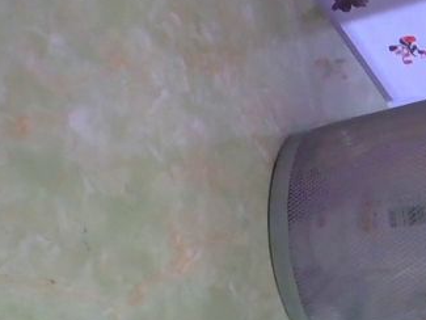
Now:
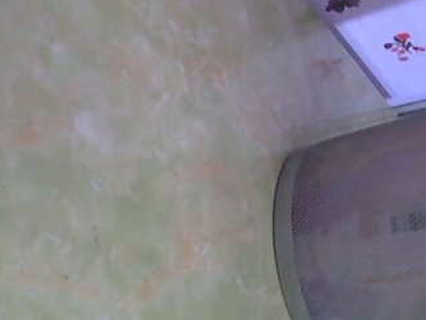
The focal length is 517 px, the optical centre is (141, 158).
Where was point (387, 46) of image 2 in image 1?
[392, 48]
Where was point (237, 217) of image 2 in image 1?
[233, 220]
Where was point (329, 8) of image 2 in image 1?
[336, 7]
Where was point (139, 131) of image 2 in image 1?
[136, 129]
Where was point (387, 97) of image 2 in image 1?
[388, 100]
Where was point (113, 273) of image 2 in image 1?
[102, 277]
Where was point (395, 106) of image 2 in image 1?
[395, 109]
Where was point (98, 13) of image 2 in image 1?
[99, 4]
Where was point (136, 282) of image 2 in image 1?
[126, 287]
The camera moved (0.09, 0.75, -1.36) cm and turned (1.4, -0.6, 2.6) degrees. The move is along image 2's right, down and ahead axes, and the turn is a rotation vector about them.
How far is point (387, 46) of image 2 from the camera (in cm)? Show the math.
In image 1: (392, 48)
Lens distortion: small
Without the rotation = (392, 48) rotated by (-1.4, 0.6, -2.6) degrees = (392, 49)
Parallax in x = 392 − 387 = 5 px, too small to triangulate
Depth by eye ≈ 72.6 cm
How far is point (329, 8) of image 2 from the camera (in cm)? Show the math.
In image 1: (336, 7)
Lens distortion: small
Without the rotation = (336, 7) rotated by (-1.4, 0.6, -2.6) degrees = (334, 11)
Parallax in x = 334 − 329 = 5 px, too small to triangulate
Depth by eye ≈ 66.5 cm
